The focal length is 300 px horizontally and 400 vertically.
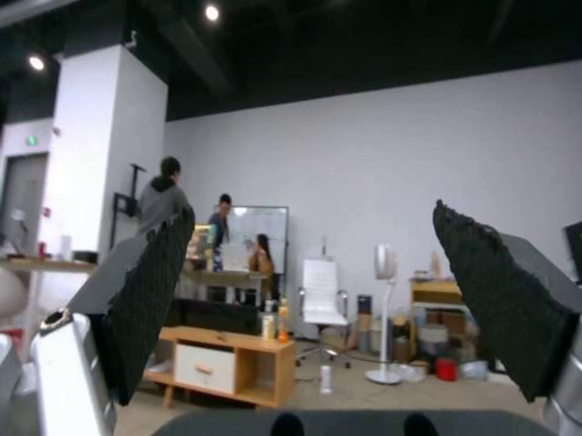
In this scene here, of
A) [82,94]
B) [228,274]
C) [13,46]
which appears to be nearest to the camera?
[228,274]

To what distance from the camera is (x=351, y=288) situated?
4.138 m

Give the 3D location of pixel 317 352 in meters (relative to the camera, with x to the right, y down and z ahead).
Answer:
(0.281, 1.177, 3.406)

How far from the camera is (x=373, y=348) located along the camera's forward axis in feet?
11.818

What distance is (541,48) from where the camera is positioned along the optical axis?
12.654 feet

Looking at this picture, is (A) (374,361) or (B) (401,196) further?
(B) (401,196)

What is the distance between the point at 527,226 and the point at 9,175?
8768 mm

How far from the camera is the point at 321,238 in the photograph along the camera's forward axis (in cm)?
443.4

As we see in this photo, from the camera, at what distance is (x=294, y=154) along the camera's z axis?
4800 mm

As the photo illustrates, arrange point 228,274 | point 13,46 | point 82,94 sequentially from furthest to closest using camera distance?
point 13,46 → point 82,94 → point 228,274

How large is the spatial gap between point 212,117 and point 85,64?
6.577 feet

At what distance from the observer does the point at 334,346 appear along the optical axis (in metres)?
3.382

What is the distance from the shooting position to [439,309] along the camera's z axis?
142.51 inches

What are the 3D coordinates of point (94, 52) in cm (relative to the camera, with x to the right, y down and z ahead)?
(-279.5, -173.2, 407.2)

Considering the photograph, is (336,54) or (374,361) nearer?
(374,361)

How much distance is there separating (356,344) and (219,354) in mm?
2425

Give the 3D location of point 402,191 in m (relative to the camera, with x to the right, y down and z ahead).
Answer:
(1.518, -0.275, 4.113)

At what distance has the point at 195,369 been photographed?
184.2cm

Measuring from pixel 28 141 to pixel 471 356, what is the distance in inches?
309.28

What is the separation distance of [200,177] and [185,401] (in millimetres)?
3842

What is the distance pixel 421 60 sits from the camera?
171.36 inches

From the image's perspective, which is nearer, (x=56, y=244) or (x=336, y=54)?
(x=56, y=244)

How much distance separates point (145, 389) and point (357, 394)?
5.367 ft
